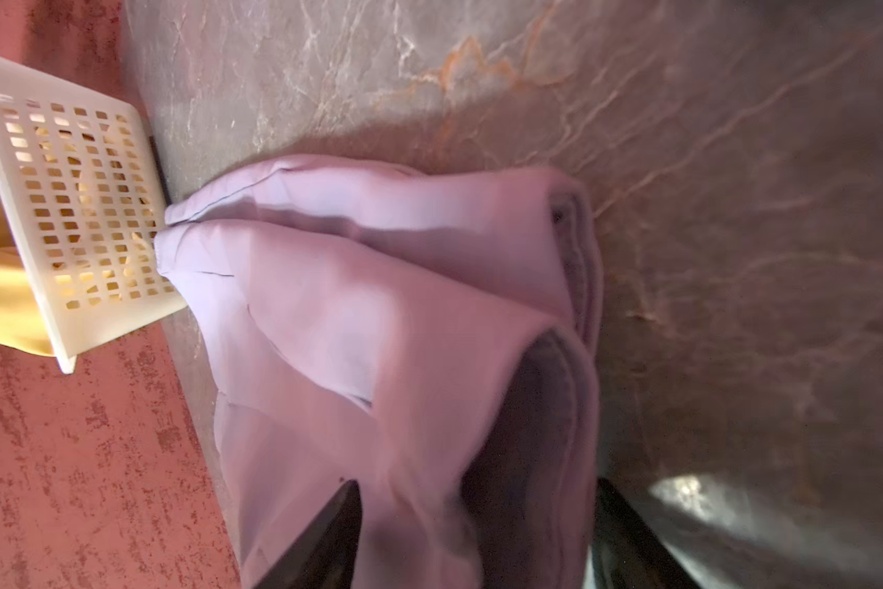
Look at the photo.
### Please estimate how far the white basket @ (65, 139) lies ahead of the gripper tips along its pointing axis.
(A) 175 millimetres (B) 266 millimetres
(B) 266 millimetres

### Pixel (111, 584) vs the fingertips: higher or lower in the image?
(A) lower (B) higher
(A) lower

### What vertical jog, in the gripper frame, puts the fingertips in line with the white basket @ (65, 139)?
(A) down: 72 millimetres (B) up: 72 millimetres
(B) up: 72 millimetres

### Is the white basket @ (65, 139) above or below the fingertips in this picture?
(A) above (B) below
(A) above

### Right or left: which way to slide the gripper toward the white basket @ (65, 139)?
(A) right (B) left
(B) left

